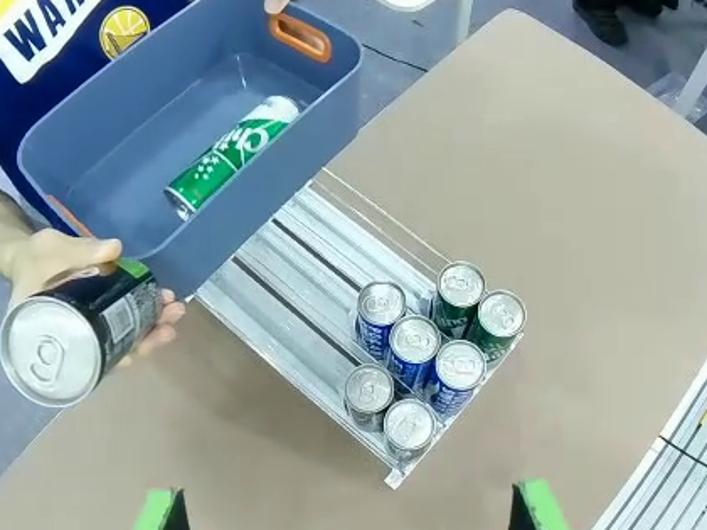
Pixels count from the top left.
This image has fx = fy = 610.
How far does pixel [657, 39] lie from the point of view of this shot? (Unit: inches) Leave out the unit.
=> 86.3
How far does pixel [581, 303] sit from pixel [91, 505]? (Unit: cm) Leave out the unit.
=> 68.9
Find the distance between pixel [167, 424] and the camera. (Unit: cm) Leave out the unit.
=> 71.8
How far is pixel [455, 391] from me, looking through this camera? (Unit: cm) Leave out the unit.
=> 59.2
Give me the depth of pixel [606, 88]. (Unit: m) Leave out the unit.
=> 0.917
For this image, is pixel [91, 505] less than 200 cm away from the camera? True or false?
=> True.
